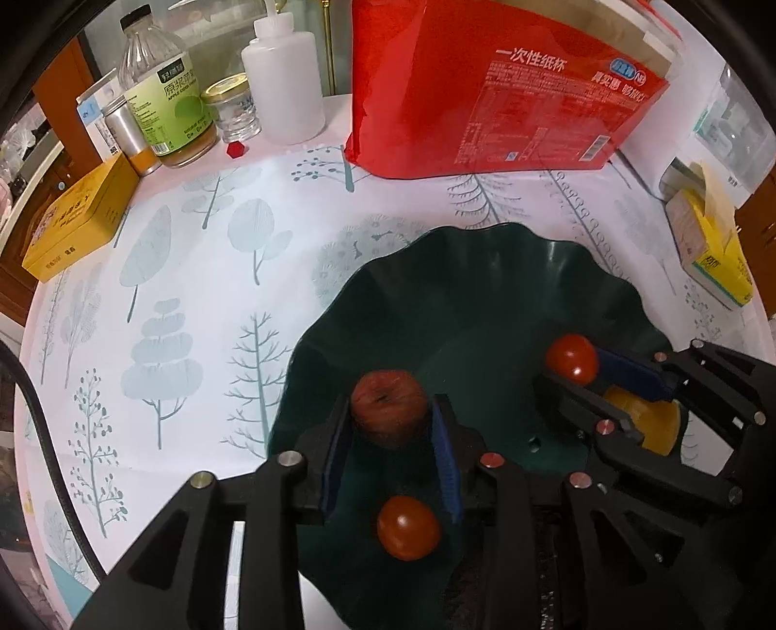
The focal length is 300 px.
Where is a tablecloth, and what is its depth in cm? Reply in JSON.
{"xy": [195, 271], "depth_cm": 17.4}
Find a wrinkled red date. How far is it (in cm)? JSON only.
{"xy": [389, 409], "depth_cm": 10.9}
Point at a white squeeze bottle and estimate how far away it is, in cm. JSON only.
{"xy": [283, 81], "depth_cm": 16.5}
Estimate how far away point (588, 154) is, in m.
0.198
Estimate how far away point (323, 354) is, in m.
0.130
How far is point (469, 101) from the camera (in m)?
0.133
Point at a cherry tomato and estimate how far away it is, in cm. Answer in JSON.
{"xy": [408, 527], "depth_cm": 9.9}
